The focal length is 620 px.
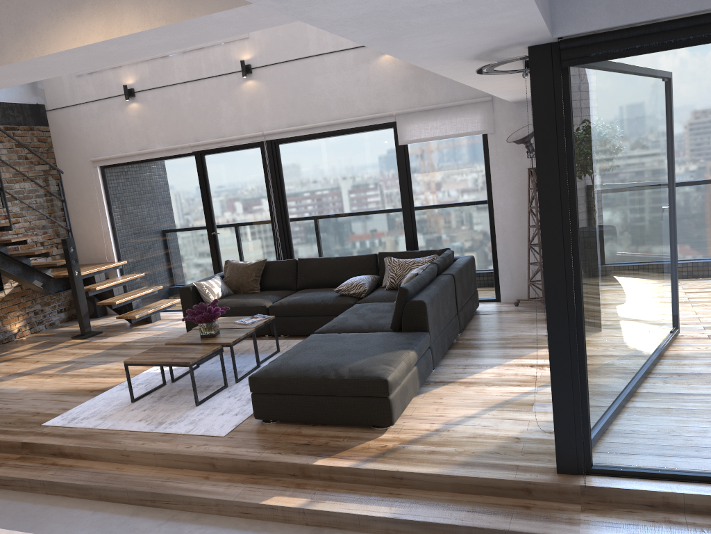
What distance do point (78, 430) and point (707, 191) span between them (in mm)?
4230

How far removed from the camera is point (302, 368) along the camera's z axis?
405 centimetres

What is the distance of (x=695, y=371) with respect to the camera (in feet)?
9.16

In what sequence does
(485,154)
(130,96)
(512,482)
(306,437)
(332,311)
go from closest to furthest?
1. (512,482)
2. (306,437)
3. (332,311)
4. (485,154)
5. (130,96)

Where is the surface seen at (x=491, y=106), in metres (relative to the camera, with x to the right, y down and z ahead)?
(1.38, -1.72, 6.25)

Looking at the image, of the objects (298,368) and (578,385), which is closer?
(578,385)

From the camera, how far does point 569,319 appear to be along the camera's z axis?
115 inches

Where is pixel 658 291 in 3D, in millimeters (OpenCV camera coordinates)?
(1367, 68, 2777)

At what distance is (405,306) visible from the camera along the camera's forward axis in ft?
15.4

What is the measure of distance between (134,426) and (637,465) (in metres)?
3.26

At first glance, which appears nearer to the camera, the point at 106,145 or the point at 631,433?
the point at 631,433

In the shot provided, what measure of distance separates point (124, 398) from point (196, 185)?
352 cm

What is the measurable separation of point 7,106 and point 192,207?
2654 millimetres

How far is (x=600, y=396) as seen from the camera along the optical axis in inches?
117

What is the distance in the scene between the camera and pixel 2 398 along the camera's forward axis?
214 inches

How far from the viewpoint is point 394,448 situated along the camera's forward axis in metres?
3.58

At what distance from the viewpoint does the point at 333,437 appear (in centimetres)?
381

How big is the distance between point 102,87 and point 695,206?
741 centimetres

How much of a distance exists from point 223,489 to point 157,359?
153cm

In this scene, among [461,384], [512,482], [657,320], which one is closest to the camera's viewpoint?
[657,320]

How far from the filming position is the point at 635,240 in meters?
2.77

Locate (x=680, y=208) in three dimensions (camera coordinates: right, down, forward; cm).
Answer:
(141, -29, 268)

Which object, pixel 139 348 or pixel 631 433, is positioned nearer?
pixel 631 433
